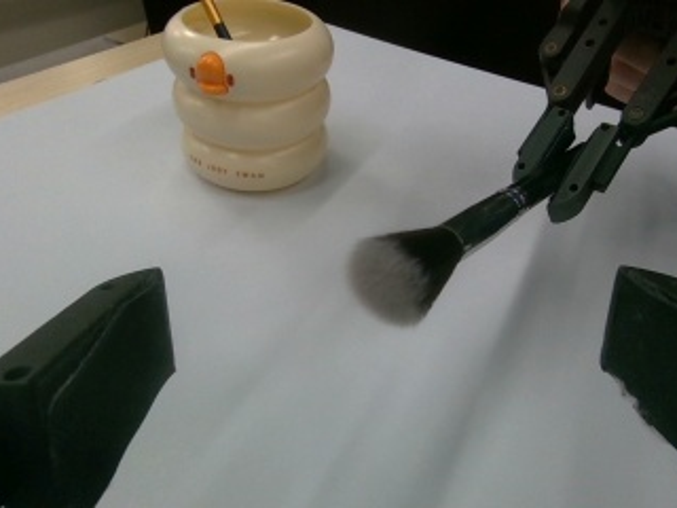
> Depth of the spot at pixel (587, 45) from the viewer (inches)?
7.8 inches.
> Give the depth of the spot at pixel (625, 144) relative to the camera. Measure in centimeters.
18.3 centimeters.
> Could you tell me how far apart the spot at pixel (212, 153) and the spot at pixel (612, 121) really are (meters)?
0.365 meters.
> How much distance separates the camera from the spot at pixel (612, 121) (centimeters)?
42.4 centimeters.
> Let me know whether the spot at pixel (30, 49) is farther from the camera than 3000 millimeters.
No.
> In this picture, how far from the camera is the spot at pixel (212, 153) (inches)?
11.5 inches.
